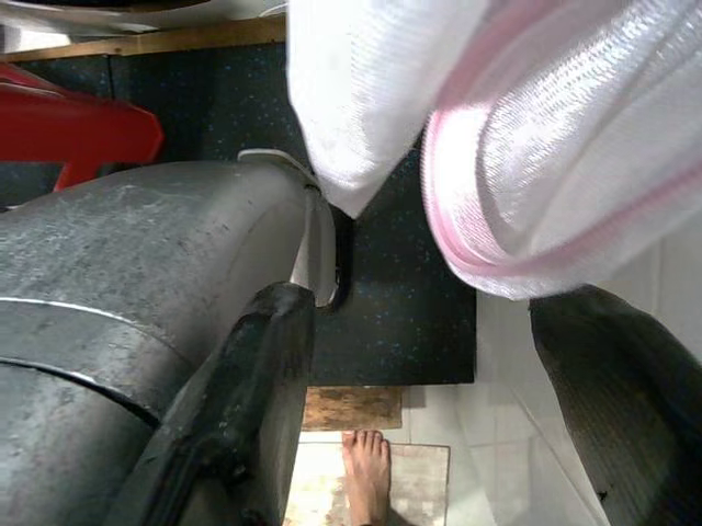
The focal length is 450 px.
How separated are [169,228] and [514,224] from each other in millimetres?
90

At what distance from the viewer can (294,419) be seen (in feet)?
0.261

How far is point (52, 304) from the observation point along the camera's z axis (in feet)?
0.301

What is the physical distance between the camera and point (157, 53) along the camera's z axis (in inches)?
23.50

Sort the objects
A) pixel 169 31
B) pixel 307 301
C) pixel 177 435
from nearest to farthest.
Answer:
pixel 177 435, pixel 307 301, pixel 169 31

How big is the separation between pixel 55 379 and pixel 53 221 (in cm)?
5.7

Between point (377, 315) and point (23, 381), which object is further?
point (377, 315)

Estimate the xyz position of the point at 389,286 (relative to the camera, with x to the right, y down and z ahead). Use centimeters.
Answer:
(4.9, 4.9, 62.9)

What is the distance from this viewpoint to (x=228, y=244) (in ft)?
0.432

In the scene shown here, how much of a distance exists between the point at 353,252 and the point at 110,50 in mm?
435

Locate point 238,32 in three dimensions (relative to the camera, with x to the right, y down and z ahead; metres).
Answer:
(-0.156, -0.292, 0.592)

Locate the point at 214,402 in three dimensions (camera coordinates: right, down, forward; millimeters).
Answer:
(-19, 21, 61)

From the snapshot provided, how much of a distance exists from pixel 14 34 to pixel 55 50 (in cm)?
8.1

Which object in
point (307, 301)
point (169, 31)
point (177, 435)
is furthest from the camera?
point (169, 31)

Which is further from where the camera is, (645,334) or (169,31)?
(169,31)

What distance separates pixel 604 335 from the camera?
7.0 cm

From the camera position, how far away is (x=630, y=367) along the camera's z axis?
65mm

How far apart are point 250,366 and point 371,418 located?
70.5 cm

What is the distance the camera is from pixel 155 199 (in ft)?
0.445

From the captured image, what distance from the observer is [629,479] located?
6.6cm

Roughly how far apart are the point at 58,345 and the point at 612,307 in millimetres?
101

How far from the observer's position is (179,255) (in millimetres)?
115

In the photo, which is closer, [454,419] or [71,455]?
[71,455]
